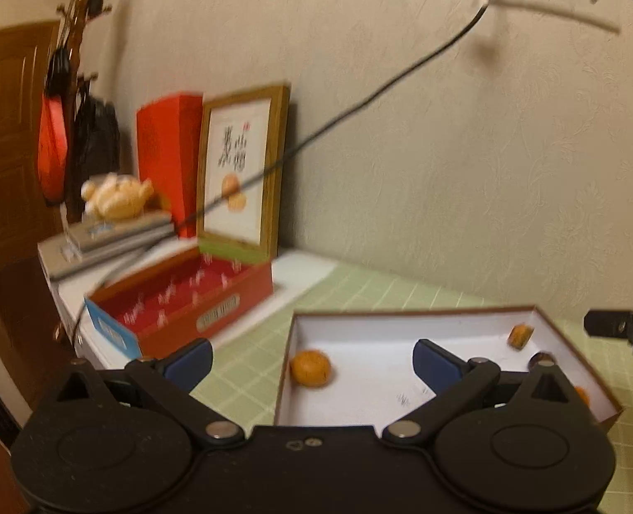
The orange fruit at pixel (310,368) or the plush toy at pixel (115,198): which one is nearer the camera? The orange fruit
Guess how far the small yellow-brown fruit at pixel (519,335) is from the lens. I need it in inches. 12.4 inches
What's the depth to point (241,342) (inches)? 14.4 inches
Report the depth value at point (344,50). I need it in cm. 46.7 centimetres
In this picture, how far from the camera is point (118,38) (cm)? 87.2 centimetres
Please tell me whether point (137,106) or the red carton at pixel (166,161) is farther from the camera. Point (137,106)
